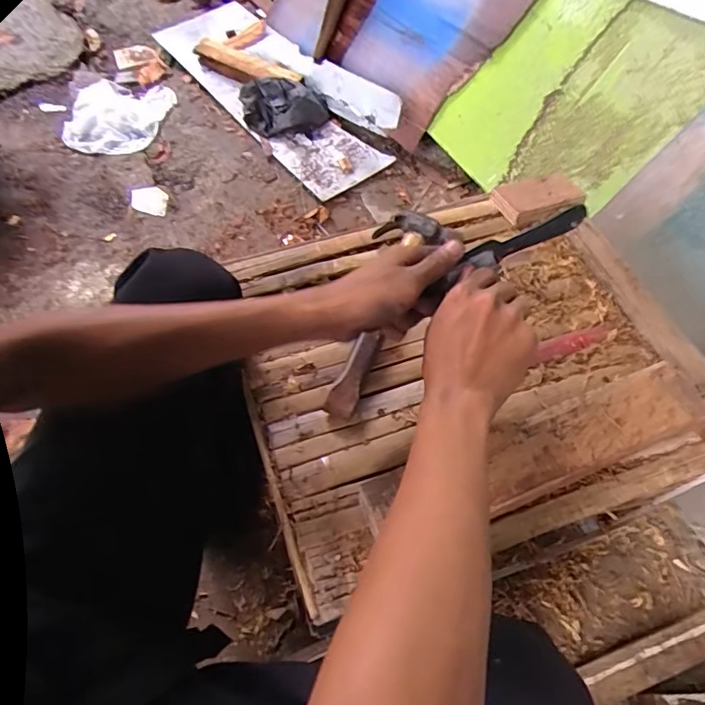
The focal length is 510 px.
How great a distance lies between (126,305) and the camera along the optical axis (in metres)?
0.392

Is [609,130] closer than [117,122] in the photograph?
Yes

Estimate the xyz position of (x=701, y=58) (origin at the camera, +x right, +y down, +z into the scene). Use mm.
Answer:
(556, -468, 816)

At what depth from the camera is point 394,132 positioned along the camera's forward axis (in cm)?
120.7

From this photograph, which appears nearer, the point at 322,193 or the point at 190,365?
the point at 190,365

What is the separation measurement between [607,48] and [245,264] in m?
0.808

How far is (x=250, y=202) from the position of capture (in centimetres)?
119.0

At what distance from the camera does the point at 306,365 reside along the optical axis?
513mm

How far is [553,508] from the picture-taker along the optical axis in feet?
1.439

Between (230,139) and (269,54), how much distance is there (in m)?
0.302

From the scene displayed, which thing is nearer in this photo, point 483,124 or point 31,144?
point 483,124

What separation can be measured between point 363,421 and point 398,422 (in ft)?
0.109

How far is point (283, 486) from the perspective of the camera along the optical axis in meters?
0.453

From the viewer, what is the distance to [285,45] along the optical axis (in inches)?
53.79

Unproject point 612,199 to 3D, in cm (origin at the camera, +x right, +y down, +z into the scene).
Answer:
(45.8, -27.0, 90.4)

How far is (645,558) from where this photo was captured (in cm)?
78.6

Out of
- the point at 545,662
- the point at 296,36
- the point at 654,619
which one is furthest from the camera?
the point at 296,36

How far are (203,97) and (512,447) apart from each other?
4.269 ft

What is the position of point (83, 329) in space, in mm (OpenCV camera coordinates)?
(-194, -17, 370)

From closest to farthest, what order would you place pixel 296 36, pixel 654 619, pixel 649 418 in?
pixel 649 418, pixel 654 619, pixel 296 36

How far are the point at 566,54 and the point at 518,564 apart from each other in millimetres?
910

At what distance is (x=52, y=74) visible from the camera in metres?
1.352

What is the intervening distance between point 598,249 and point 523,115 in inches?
24.41
